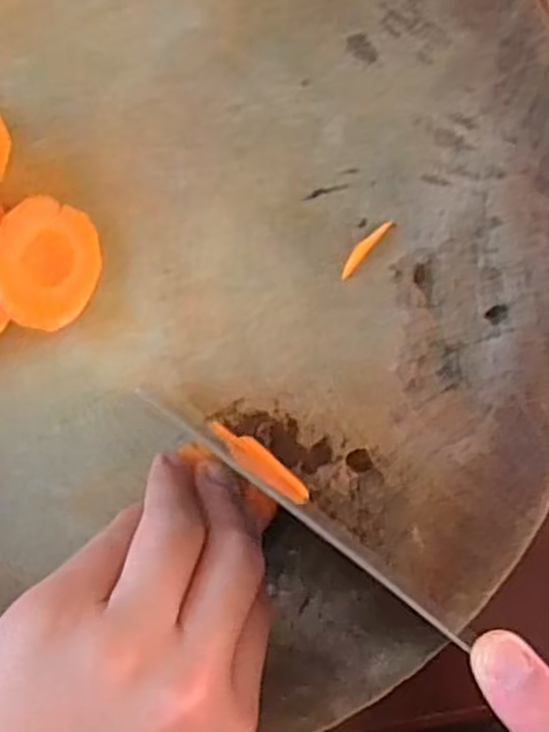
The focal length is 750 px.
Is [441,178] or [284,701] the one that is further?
[441,178]

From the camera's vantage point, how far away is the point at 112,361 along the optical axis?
273 millimetres

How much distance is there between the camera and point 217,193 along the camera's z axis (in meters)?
0.286

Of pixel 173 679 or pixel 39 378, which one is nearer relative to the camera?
pixel 173 679

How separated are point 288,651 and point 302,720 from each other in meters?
0.027

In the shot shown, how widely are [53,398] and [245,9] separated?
0.473ft

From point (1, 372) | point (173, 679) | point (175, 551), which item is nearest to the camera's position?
point (173, 679)

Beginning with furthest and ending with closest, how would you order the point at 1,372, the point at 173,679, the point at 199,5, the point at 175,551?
the point at 199,5 > the point at 1,372 > the point at 175,551 > the point at 173,679

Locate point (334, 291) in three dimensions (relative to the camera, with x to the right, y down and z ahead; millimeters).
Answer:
(19, -23, 289)

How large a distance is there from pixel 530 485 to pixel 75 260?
0.185m

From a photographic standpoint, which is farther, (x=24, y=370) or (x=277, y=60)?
(x=277, y=60)

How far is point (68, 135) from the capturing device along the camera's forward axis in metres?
0.280

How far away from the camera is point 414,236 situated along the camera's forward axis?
0.297 m

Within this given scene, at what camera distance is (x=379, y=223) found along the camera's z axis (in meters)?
0.294

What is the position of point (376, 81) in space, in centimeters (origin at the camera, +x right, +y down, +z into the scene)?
(3.1, -9.1, 30.0)

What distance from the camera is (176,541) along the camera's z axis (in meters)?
0.208

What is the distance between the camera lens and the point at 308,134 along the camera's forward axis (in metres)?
0.294

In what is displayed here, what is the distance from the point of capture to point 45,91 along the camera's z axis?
28.0 centimetres

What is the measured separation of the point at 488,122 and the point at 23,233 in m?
0.165

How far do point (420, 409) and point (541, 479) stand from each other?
54 mm

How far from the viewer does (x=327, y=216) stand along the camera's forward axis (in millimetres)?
292

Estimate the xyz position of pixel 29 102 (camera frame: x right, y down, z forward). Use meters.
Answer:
(-0.085, -0.086, 0.278)

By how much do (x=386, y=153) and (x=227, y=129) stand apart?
0.056 meters
